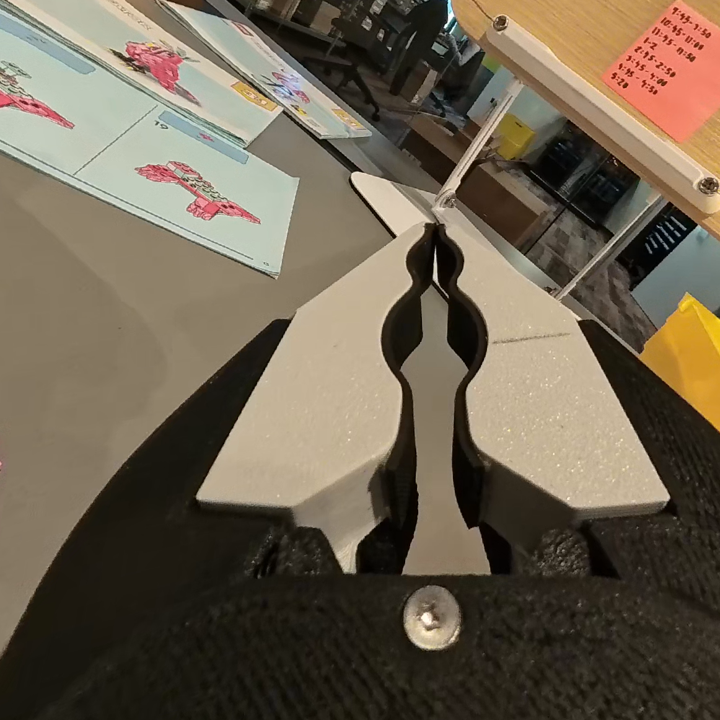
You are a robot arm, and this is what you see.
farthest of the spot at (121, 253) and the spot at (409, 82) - the spot at (409, 82)
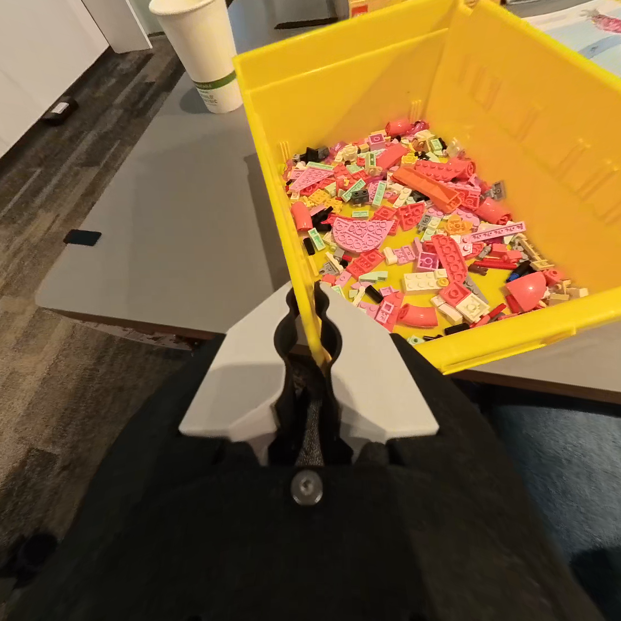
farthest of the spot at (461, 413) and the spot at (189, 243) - the spot at (189, 243)
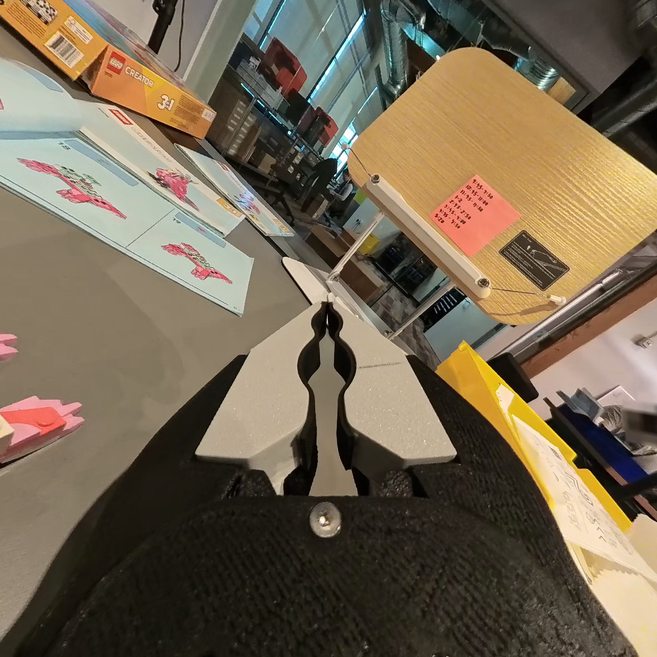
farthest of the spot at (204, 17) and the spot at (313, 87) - the spot at (313, 87)
